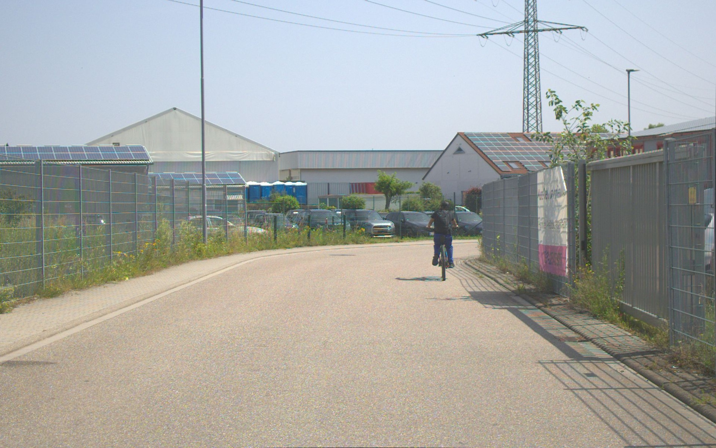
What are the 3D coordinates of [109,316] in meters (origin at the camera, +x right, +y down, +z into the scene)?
(-3.17, 1.24, 16.48)

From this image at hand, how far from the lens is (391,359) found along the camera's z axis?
12.3 meters

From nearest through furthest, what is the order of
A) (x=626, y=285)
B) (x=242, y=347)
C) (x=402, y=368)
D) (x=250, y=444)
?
(x=250, y=444)
(x=402, y=368)
(x=242, y=347)
(x=626, y=285)

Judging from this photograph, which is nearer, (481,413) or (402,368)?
(481,413)

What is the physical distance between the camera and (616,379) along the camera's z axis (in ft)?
36.7

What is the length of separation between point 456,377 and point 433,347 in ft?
7.48

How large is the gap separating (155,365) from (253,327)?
3.76 m

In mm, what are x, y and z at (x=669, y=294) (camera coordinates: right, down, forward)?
(3547, 841, 14447)

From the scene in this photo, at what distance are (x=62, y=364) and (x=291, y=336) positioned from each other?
11.2 ft

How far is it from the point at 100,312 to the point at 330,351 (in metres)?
5.01

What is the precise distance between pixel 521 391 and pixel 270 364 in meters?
2.57

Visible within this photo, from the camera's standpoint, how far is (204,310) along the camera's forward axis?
58.0 ft

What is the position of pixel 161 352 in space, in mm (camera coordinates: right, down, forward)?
(-1925, 1314, 12687)

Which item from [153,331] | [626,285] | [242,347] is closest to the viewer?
[242,347]

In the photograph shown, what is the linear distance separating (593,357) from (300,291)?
9.67m

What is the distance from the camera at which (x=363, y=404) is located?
9.62 m

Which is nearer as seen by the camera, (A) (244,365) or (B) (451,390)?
(B) (451,390)

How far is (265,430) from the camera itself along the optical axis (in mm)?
8433

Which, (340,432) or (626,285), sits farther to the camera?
(626,285)

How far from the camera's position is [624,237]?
56.5 feet

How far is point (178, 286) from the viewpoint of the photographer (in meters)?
22.1

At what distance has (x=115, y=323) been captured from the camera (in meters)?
15.7

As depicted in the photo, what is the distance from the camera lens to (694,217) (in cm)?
1247
